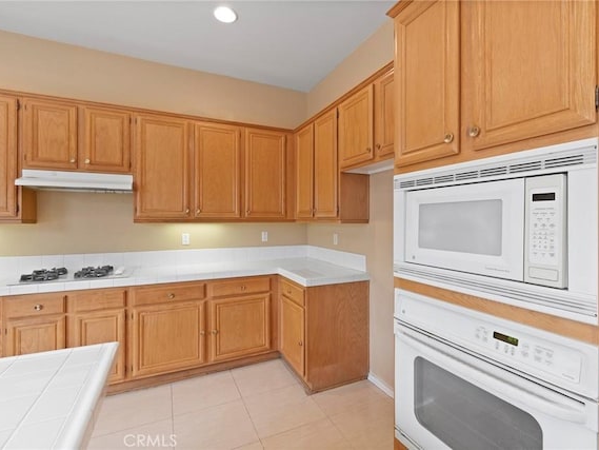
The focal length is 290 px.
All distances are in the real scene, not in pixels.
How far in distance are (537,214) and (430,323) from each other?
0.60 meters

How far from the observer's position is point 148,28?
8.26 feet

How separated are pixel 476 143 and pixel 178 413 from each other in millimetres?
2556

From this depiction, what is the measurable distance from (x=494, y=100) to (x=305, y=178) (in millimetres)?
2093

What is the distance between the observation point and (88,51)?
9.23ft

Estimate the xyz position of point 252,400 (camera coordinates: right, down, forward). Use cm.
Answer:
(-37, 139, 234)

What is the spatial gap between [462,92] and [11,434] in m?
1.64

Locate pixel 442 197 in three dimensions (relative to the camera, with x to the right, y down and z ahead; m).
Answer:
(0.58, -0.11, 1.17)

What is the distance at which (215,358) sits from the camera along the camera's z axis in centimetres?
274

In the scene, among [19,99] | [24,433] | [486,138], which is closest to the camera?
[24,433]

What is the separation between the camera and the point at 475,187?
41.1 inches

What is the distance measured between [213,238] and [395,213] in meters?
2.34

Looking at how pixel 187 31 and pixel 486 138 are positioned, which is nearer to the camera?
pixel 486 138

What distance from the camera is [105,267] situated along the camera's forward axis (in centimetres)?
267

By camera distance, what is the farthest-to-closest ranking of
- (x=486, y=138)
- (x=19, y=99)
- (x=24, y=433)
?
(x=19, y=99) > (x=486, y=138) > (x=24, y=433)

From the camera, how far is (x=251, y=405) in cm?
228

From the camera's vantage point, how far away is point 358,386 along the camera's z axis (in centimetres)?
251

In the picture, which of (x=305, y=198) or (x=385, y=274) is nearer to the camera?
(x=385, y=274)

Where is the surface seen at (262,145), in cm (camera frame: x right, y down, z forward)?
(-39, -84, 313)

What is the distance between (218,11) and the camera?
2.26m

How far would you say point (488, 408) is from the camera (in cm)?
100

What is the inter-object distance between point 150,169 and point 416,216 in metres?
2.40

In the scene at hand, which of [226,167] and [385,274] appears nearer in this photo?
[385,274]
